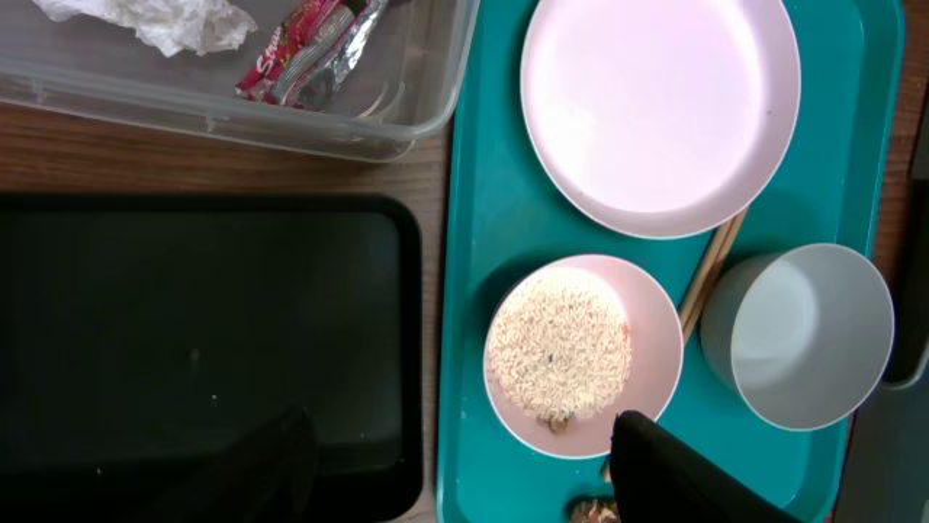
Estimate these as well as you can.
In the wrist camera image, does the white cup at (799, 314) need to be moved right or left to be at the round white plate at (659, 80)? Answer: Left.
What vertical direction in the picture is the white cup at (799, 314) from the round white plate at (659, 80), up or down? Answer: Down.
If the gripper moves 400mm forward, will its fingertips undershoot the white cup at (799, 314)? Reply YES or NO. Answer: NO.
